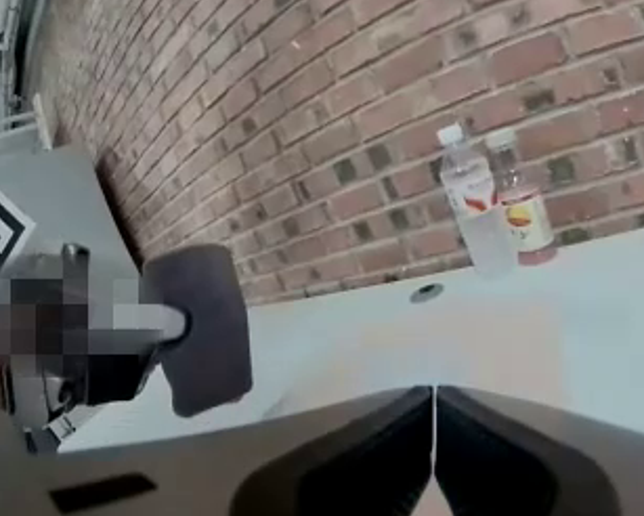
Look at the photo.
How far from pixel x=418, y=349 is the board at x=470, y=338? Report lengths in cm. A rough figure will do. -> 7
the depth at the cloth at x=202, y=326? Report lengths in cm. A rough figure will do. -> 24
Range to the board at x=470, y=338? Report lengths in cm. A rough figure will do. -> 33
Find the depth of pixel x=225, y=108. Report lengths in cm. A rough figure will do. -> 70
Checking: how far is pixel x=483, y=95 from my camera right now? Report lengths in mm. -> 383
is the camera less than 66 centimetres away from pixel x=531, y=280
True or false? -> True.
